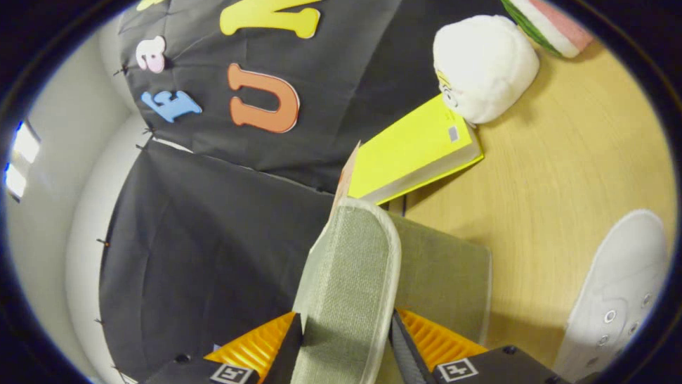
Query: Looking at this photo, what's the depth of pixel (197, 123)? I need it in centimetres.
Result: 85.1 cm
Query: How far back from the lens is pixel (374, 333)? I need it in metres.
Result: 0.105 m
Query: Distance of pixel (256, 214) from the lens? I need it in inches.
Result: 38.8 in
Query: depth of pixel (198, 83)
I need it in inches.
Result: 26.0 in
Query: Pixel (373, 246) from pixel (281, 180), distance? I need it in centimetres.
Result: 95.5 cm
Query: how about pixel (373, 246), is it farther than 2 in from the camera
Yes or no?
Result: Yes
